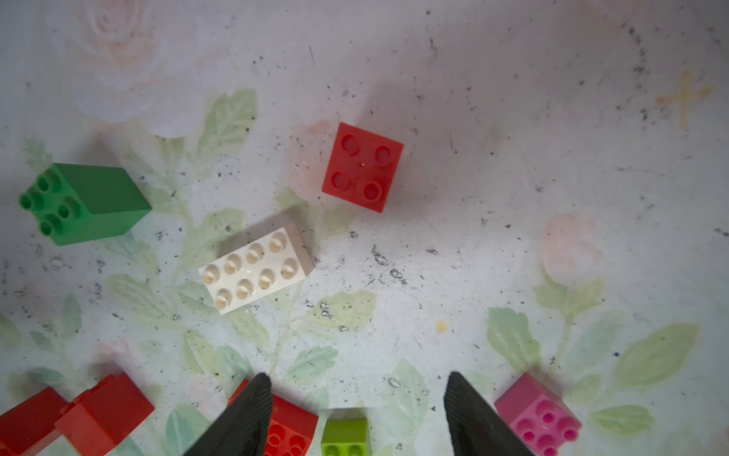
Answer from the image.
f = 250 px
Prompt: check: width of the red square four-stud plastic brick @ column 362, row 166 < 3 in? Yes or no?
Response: Yes

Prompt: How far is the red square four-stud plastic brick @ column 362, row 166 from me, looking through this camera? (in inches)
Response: 5 in

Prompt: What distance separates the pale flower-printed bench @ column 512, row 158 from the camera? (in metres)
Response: 0.15 m

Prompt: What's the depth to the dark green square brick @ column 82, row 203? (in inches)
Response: 6 in

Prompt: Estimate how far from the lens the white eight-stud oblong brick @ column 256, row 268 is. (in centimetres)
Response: 16 cm

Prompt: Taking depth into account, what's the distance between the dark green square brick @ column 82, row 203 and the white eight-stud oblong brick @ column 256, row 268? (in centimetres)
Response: 10 cm

